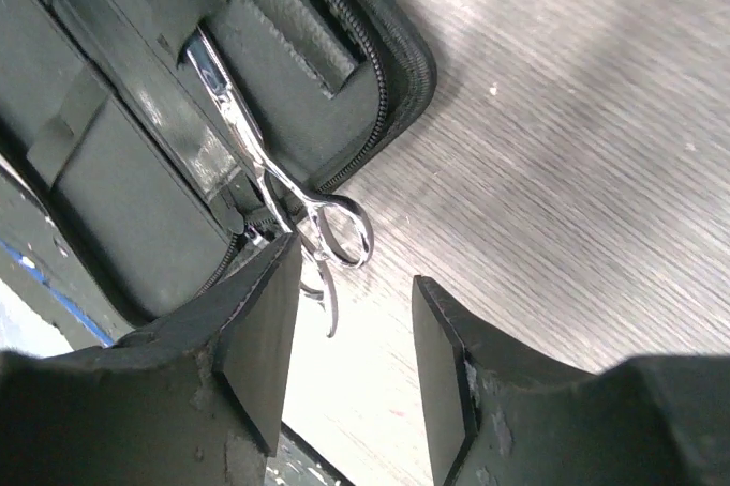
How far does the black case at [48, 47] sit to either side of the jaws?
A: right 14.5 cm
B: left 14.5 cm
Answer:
B
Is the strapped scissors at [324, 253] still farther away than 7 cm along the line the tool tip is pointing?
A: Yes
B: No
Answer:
B
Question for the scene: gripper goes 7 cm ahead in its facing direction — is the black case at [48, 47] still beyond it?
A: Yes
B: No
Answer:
A
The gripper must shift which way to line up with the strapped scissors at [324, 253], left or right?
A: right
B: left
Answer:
B
